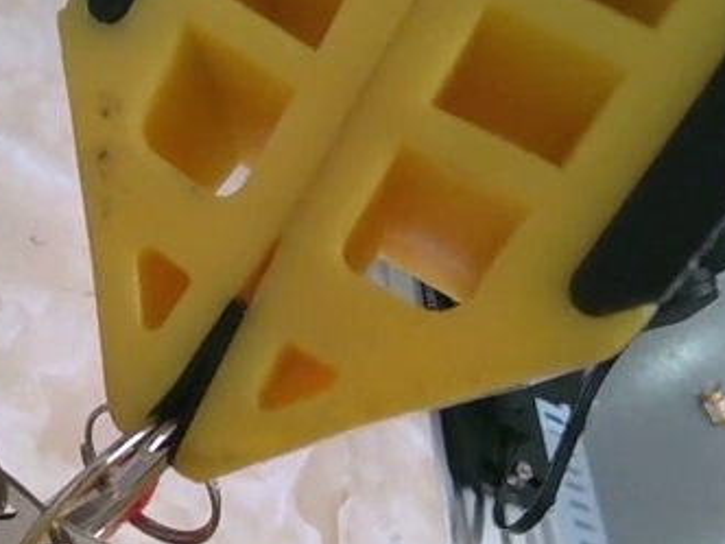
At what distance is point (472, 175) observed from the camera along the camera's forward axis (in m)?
0.065

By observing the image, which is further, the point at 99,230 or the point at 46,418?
the point at 46,418

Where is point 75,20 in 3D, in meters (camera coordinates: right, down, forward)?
(-0.023, -0.020, 0.067)

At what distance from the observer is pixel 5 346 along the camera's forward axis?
274 mm

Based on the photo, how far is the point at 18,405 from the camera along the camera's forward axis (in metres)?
0.266

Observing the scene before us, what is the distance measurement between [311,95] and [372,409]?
0.025 m

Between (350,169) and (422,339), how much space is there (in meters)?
0.014

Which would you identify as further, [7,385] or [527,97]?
[7,385]

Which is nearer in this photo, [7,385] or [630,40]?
[630,40]

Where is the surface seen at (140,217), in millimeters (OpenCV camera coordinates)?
(-18, -5, 69)

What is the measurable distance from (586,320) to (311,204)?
0.022 metres

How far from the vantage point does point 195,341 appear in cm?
7.0

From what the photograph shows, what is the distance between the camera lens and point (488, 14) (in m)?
0.064

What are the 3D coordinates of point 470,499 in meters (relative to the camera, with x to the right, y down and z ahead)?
(0.050, 0.106, 0.411)

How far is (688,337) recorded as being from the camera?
0.709m

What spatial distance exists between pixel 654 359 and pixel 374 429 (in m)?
0.320

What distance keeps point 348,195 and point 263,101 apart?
0.036 feet

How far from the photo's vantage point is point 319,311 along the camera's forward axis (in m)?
0.069

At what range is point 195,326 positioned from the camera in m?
0.070

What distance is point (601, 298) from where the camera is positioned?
6.5 centimetres
